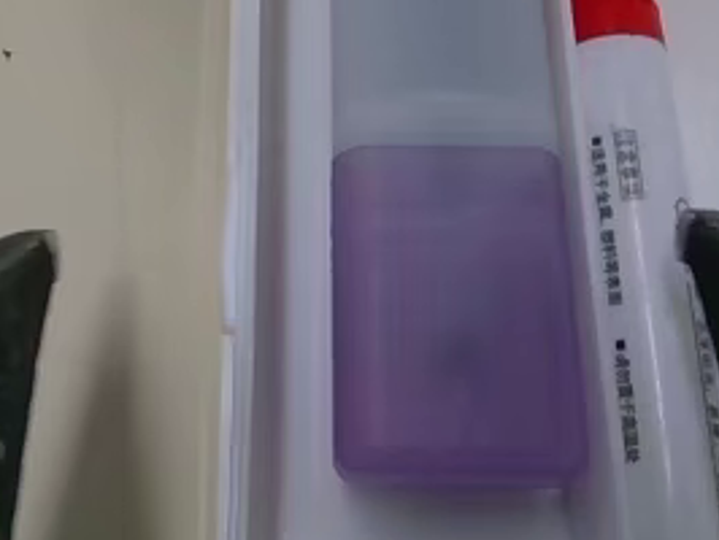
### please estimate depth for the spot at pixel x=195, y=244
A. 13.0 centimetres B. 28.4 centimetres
A

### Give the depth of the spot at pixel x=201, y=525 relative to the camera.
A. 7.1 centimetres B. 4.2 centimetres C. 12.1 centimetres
C

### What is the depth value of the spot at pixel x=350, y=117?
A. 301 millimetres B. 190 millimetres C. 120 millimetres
C

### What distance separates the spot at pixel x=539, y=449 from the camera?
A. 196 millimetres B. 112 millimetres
B

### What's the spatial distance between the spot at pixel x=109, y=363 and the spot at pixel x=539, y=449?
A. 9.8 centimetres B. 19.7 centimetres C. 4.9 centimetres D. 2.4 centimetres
C

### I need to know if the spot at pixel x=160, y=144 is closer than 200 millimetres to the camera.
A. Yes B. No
A

